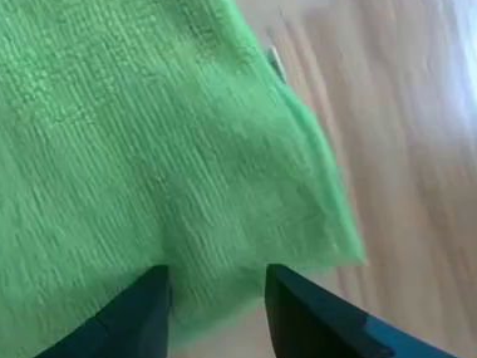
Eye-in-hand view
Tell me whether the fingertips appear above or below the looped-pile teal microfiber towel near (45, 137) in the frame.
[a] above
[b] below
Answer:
b
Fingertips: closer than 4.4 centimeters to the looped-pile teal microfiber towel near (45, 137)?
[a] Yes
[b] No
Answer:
b
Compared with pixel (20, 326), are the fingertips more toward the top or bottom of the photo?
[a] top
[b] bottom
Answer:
a
